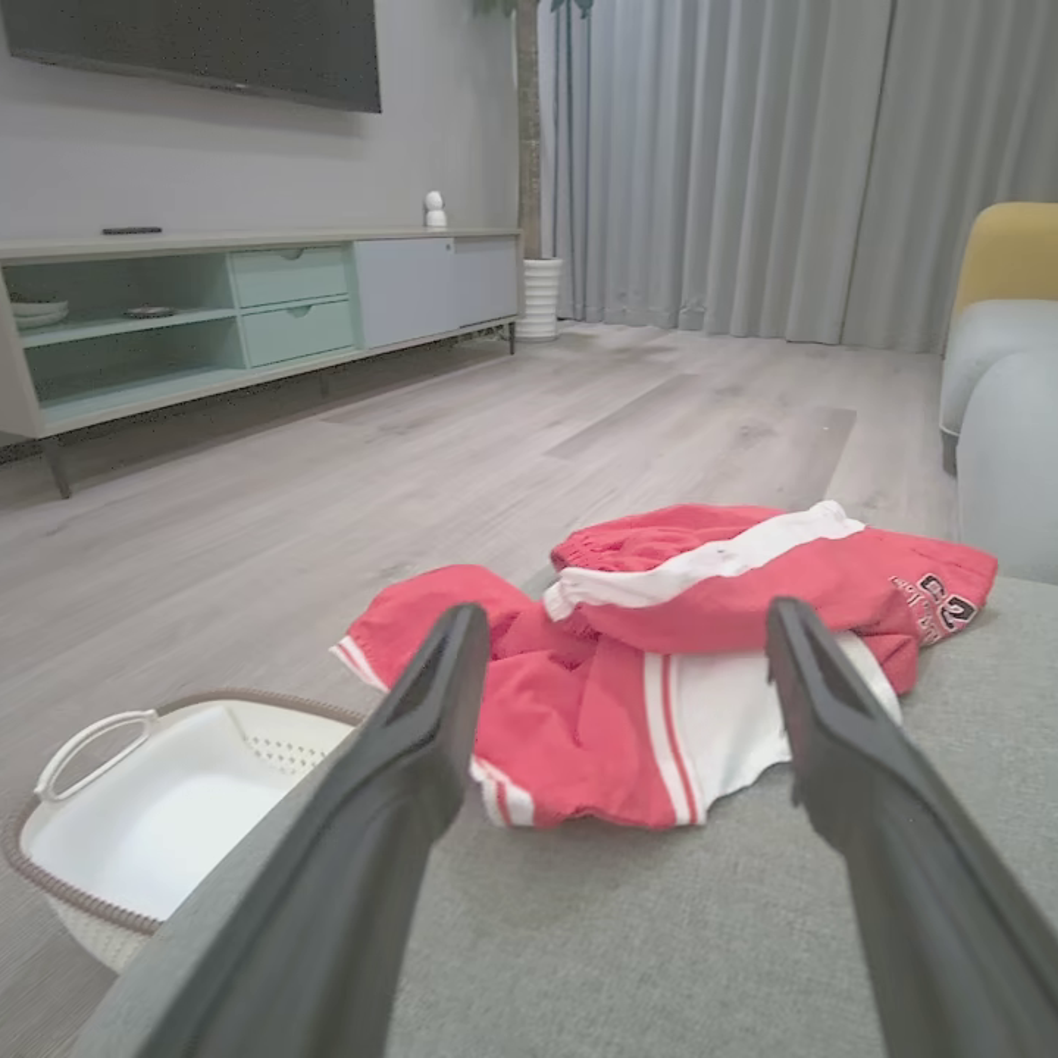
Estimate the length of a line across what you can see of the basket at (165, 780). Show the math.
Actual span ≈ 23.8 cm
Endpoints: (49, 902), (251, 691)
Span in pixels = √((251 - 49)² + (902 - 691)²) = 292 px
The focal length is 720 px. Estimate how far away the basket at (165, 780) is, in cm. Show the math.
Depth = focal length × actual span / span in pixels = 720 × 23.8 / 292 = 58.7 cm
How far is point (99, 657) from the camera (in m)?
1.020
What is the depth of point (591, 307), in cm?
409.6
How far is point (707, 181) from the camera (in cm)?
363.7
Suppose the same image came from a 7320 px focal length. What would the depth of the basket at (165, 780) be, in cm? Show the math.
Depth = focal length × actual span / span in pixels = 7320 × 23.8 / 292 = 596.6 cm
